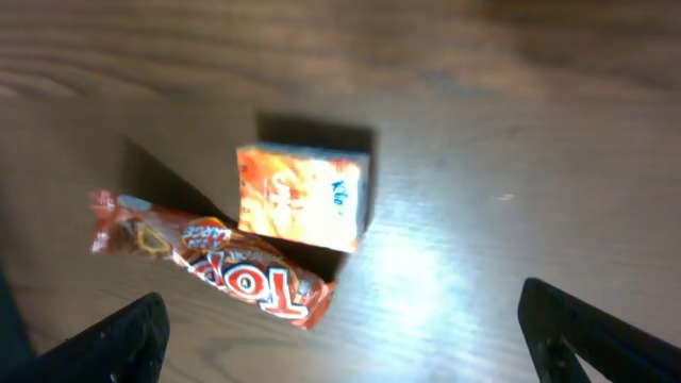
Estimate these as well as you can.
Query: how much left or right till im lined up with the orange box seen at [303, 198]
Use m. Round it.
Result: left 0.02 m
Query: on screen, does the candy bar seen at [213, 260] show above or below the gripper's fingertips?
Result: above
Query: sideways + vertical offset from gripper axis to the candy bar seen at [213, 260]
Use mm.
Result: left 83 mm, down 65 mm
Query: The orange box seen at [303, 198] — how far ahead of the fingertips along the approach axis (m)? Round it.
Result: about 0.09 m
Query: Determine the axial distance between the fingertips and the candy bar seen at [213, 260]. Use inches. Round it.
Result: about 5 in
